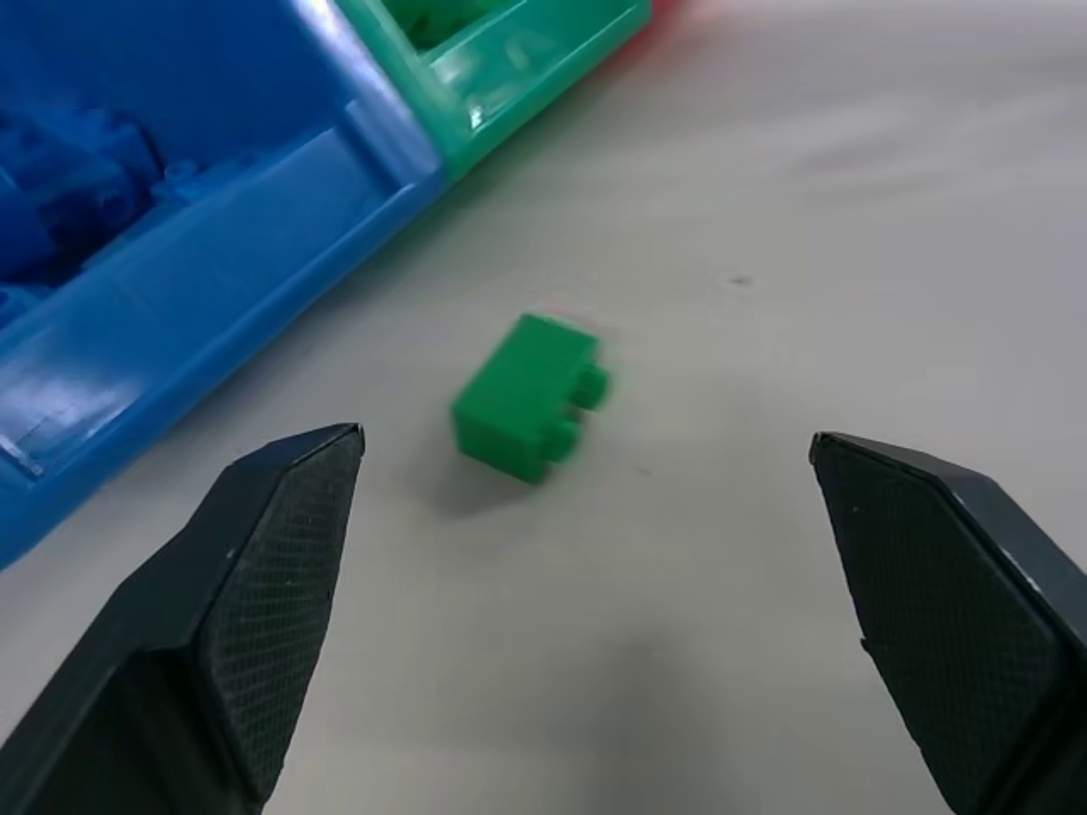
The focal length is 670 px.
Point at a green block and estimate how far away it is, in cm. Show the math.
Pixel: (518, 408)
Opposite edges: (491, 465), (570, 328)
Span in pixels = sqrt((570 - 491)^2 + (465 - 328)^2) = 158 px
Real span: about 3.4 cm
Distance = focal length * real span / span in pixels = 670 * 3.4 / 158 = 14.4 cm
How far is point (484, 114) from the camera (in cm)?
17.0
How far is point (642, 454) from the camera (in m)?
0.141
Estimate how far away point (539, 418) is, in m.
0.132
